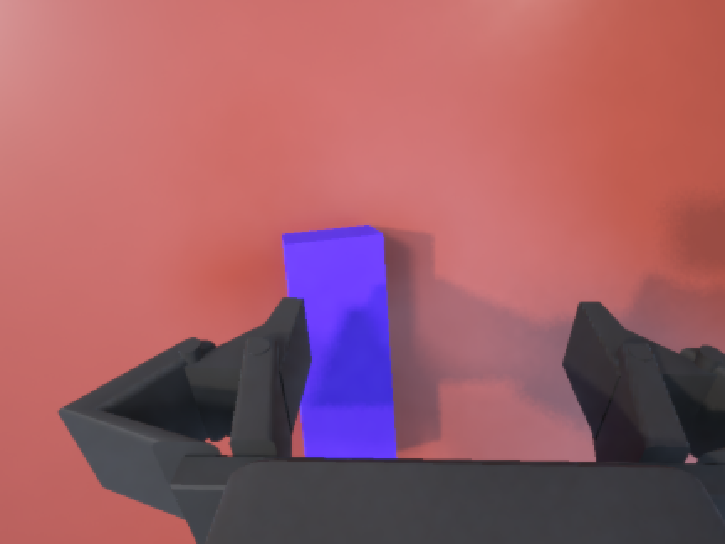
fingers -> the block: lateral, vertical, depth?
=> 3.0cm left, 2.2cm down and 1.8cm forward in the hand's frame.
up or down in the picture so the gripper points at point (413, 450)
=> The answer is down.
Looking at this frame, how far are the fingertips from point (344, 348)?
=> Estimated at 4.2cm.
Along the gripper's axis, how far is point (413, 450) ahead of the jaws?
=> Looks like 2.4cm.
